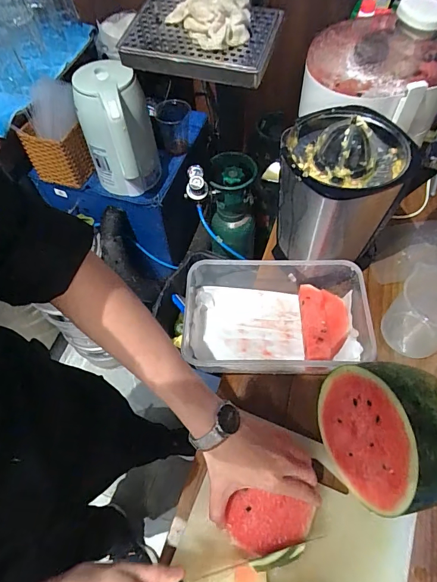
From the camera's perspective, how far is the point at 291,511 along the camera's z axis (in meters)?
0.426

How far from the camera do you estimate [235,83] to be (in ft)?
1.924

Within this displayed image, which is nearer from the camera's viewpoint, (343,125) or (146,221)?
(343,125)

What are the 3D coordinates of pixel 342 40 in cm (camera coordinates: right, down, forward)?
(19.8, -40.0, 59.6)

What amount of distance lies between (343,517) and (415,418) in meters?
0.181

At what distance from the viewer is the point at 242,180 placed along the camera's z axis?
98.1cm

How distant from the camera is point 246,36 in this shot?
0.592 meters

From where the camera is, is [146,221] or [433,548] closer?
[433,548]

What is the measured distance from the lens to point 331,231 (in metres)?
0.518

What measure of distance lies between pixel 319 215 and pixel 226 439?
0.978ft

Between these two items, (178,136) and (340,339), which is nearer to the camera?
(340,339)

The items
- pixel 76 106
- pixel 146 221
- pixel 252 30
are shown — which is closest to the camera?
pixel 252 30

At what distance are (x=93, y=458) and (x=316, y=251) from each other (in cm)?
42.8

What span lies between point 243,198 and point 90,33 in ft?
2.087

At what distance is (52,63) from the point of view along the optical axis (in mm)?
962

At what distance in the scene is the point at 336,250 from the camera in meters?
0.563

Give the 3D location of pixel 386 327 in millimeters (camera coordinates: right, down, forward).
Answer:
(251, 55, 559)

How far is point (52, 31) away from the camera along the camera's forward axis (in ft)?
3.106

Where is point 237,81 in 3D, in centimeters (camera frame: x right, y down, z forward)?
(3.0, -32.5, 58.1)

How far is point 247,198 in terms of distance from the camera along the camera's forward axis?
1.050m

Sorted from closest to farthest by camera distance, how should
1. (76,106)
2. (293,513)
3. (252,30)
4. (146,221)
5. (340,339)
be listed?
(293,513) → (340,339) → (252,30) → (76,106) → (146,221)

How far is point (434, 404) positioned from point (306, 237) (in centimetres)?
27.7

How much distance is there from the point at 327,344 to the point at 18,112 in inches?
35.71
